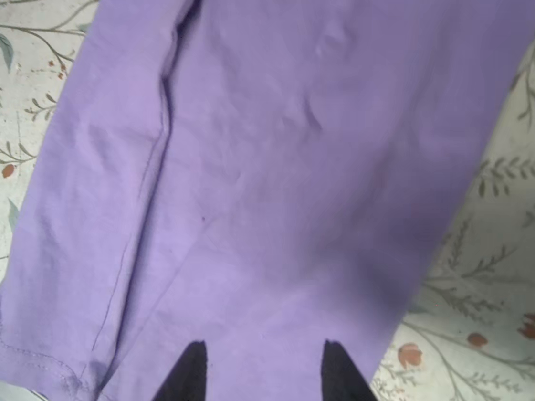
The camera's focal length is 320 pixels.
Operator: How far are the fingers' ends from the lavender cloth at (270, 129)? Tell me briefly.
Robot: The distance separating the lavender cloth at (270, 129) from the fingertips is 4.3 inches.
